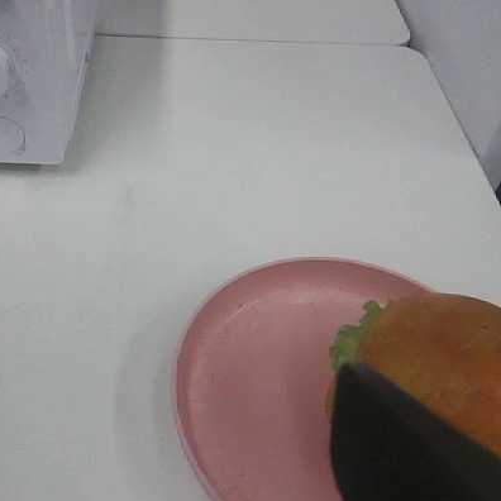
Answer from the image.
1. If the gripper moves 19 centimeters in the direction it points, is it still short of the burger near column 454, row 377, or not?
no
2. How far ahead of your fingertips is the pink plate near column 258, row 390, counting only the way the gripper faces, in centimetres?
approximately 22.0 centimeters
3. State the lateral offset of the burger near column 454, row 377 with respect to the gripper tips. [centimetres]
12.5 centimeters right
